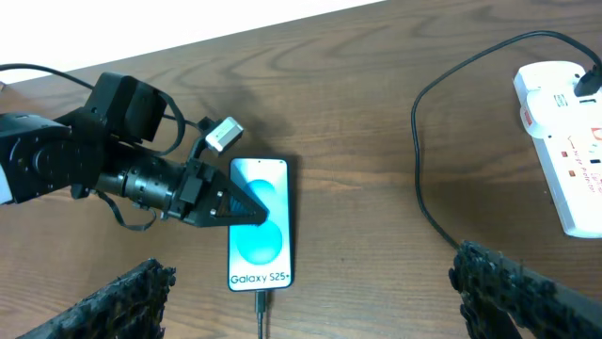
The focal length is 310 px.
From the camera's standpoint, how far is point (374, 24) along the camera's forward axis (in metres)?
0.51

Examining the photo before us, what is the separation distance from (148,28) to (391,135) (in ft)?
1.74

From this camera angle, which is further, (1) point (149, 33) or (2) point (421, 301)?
(1) point (149, 33)

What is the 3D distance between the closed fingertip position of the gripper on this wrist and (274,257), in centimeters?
27.6

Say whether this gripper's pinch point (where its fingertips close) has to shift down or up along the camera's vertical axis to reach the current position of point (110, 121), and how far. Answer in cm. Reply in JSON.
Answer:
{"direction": "up", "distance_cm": 7.9}

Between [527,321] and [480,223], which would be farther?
[480,223]

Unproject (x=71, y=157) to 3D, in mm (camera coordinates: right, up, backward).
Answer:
(-194, 9, -259)

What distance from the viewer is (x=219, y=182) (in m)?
0.33

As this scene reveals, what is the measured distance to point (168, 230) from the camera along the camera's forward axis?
45.0 cm

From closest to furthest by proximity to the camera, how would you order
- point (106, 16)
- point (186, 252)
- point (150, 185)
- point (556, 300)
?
point (556, 300) < point (150, 185) < point (186, 252) < point (106, 16)

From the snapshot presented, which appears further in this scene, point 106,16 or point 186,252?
point 106,16

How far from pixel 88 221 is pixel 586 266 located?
659 millimetres

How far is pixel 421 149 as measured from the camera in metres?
0.39

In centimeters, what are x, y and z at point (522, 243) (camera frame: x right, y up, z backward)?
(22.9, -7.7, -30.9)

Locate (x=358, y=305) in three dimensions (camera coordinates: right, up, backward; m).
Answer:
(0.066, -0.150, -0.331)

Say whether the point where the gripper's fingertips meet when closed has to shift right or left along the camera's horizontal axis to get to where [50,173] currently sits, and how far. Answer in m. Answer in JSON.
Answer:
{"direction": "left", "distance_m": 0.201}

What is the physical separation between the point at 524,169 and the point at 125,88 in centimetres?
43.2

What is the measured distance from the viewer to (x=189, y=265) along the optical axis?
1.362ft

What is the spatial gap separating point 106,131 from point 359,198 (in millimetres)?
286

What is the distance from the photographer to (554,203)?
1.033 ft

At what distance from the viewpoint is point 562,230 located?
0.30 m

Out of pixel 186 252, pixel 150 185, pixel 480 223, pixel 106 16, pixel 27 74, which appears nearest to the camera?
pixel 150 185

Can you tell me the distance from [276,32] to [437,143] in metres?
0.37

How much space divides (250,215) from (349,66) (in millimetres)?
288

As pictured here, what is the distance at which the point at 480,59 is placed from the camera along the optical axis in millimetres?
418

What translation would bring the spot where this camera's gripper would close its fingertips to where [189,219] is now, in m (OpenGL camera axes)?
(-0.114, -0.020, -0.225)

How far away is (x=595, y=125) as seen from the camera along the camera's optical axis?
0.31 metres
